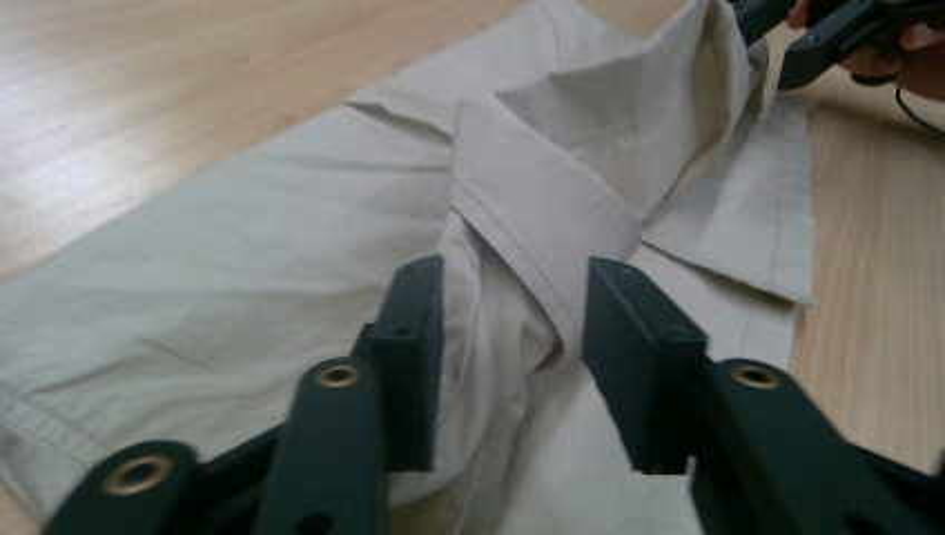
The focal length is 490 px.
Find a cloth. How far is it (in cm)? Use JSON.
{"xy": [665, 201], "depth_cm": 22.6}
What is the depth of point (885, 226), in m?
0.240
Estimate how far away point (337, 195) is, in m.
0.196
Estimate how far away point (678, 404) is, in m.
0.074
